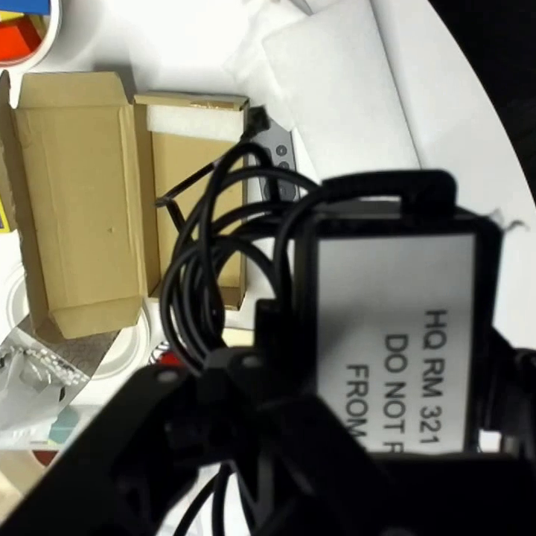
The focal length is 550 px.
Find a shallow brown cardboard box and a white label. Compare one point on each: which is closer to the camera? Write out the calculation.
Shallow brown cardboard box: pixel (89, 166), depth ≈ 61.4 cm
White label: pixel (397, 281), depth ≈ 13.5 cm
Comparison: 13.5 < 61.4
Answer: white label
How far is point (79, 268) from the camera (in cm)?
66.6
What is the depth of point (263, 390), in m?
0.11
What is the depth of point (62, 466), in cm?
9.1
